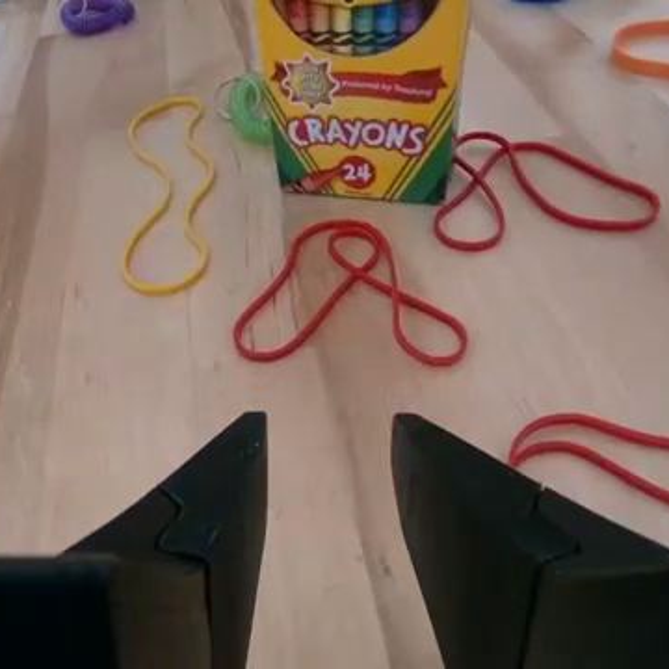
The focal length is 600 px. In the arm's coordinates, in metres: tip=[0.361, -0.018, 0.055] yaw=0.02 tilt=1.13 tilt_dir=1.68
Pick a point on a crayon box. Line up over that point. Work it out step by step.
Crayon box: pixel (361, 56)
Spot straight below the gripper: (364, 583)
Error right in the image ≈ 0.020 m
Error up in the image ≈ 0.156 m
Image right, in the arm's axes = (cos(yaw), sin(yaw)) = (cos(0.02), sin(0.02)) = (1.000, 0.020)
Image up, in the arm's axes = (-sin(yaw), cos(yaw)) = (-0.020, 1.000)
Move = error right × image right + error up × image up = 0.020 × (1.000, 0.020) + 0.156 × (-0.020, 1.000) = (0.017, 0.156) m
Target = tip + move = (0.361, -0.018) + (0.017, 0.156) = (0.378, 0.138) m
Length of the move = √(0.017² + 0.156²) = 0.157 m
Lined up to begin with (within 0.02 m)? 0.157 ≥ 0.02, so no
